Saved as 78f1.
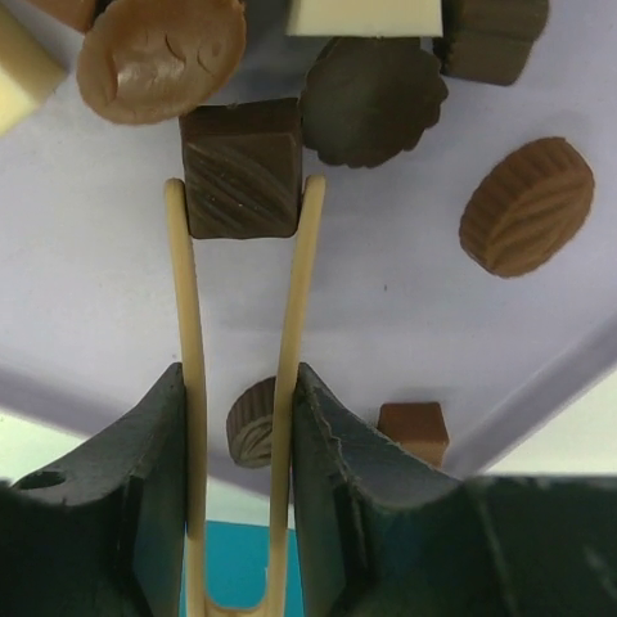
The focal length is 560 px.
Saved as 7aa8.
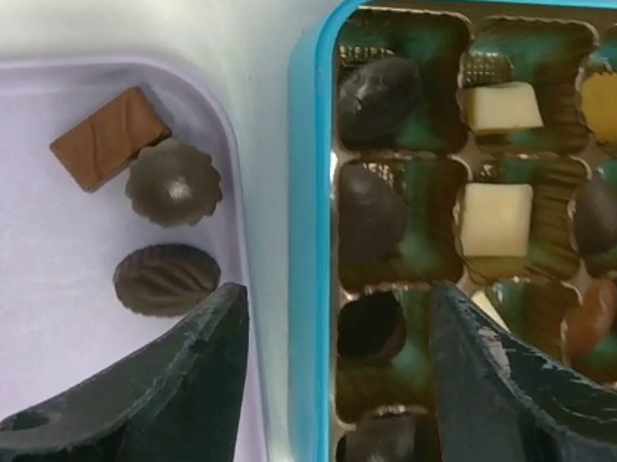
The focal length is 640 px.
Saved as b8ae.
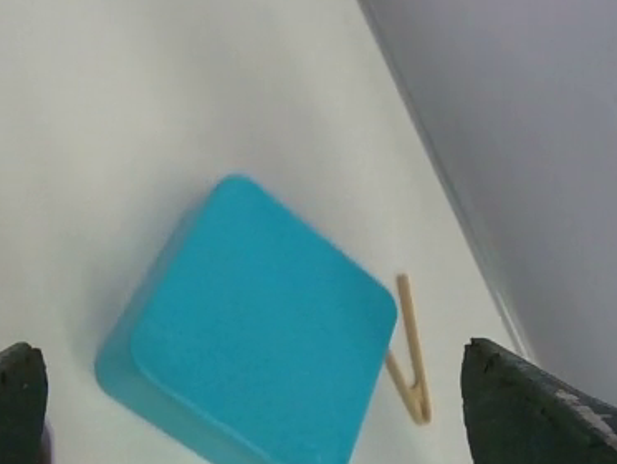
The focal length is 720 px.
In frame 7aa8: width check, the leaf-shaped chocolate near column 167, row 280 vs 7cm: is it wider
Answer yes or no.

No

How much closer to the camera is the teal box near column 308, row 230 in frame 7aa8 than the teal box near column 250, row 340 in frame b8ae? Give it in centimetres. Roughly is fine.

30cm

